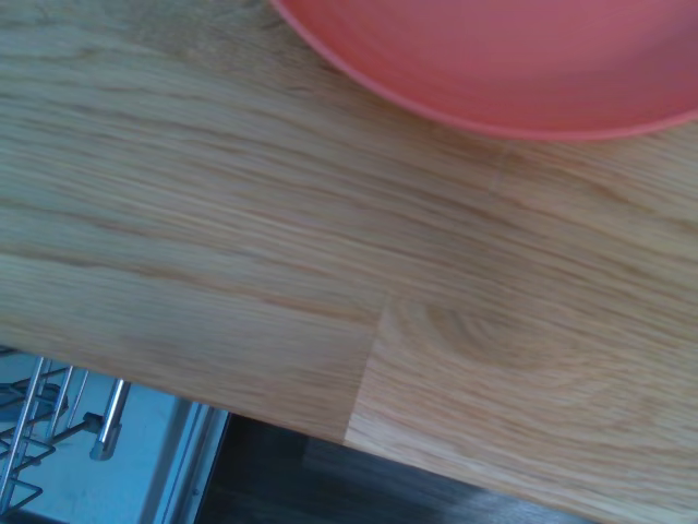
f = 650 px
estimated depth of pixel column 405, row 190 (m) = 0.229
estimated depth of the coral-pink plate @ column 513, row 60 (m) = 0.224
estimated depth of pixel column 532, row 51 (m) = 0.224
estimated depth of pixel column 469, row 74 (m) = 0.221
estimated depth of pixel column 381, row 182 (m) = 0.229
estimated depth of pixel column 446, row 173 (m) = 0.230
